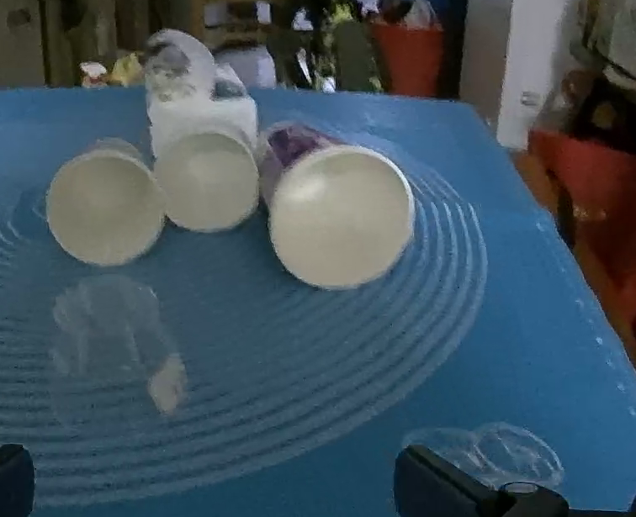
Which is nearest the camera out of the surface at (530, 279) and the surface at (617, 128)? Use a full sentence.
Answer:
The nearer to the camera, of the surface at (530, 279) and the surface at (617, 128), is the surface at (530, 279).
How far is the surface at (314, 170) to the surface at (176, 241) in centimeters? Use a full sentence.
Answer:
distance from the surface at (314, 170) to the surface at (176, 241) is roughly 11.4 cm
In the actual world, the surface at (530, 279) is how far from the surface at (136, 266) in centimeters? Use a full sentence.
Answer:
Taking depth into account, the surface at (530, 279) and the surface at (136, 266) are 23.7 cm apart.
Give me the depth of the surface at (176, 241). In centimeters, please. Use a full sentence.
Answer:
The depth of the surface at (176, 241) is 38.6 cm.
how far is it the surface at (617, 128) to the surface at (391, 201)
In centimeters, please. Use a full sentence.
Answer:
The distance separating the surface at (617, 128) and the surface at (391, 201) is roughly 109.7 cm.
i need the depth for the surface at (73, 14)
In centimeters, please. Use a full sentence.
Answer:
The distance from the camera to the surface at (73, 14) comes out to 148.0 cm.
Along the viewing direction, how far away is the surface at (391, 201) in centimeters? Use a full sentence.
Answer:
The image puts the surface at (391, 201) at a depth of 33.7 cm.
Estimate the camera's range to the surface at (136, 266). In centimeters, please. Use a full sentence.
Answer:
The surface at (136, 266) appears at a camera distance of 35.6 cm.
